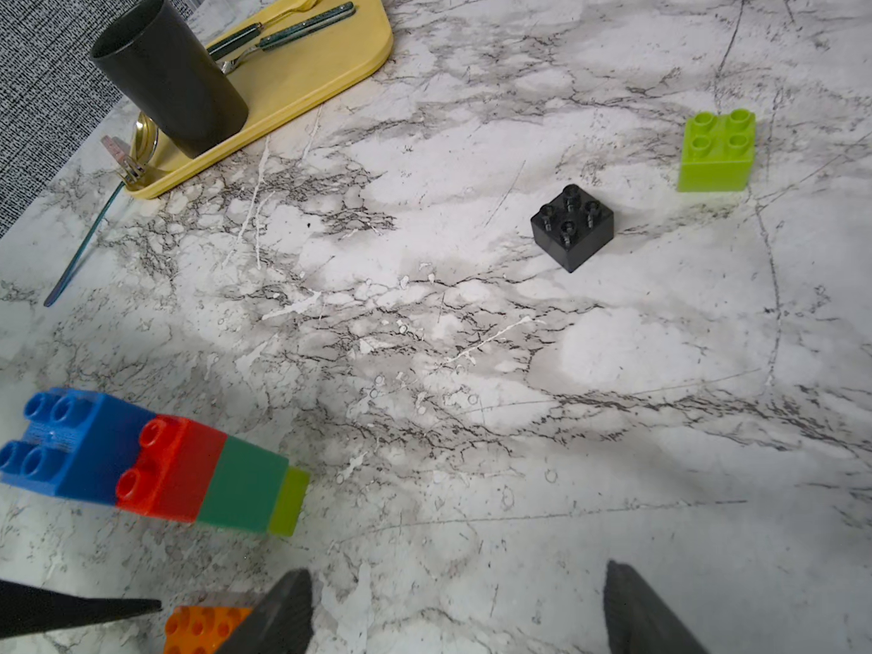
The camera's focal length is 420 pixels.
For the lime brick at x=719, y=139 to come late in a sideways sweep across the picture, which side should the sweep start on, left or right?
Left

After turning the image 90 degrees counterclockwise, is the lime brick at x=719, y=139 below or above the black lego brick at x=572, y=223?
Above

